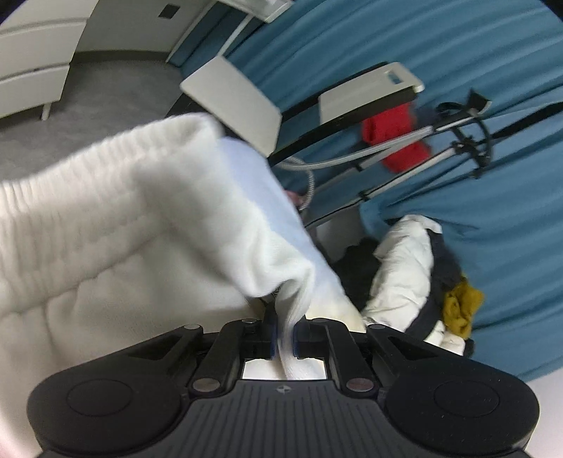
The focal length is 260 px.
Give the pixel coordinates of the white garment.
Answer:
[148,226]

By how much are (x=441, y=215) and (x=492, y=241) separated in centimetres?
32.8

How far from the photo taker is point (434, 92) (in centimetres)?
89.6

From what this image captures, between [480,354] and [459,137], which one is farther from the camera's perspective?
[480,354]

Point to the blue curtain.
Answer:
(440, 42)

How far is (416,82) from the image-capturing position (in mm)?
599

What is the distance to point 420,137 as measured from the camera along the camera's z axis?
36.20 inches

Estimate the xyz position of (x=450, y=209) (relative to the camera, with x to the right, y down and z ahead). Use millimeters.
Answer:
(785, -184, 1090)

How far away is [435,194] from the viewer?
1097 millimetres

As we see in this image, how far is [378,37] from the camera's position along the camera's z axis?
87.4 centimetres

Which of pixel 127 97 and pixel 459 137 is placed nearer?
pixel 459 137

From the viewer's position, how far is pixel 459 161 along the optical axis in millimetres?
978

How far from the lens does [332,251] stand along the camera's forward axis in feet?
4.448

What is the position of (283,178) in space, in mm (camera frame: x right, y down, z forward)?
(-26, -354, 1328)

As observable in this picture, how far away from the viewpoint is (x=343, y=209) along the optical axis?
1.075 m

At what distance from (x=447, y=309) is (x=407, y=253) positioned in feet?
0.996

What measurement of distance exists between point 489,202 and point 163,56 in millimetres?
2030

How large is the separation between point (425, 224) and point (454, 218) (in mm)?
176

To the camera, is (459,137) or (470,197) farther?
(470,197)
